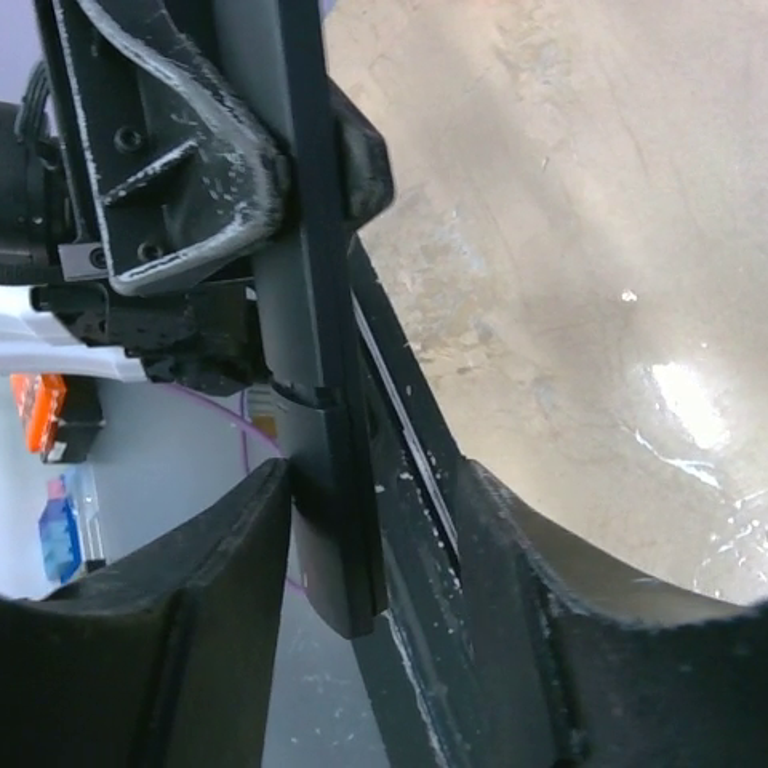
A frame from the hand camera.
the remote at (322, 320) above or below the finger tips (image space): above
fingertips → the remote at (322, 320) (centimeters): 4.4
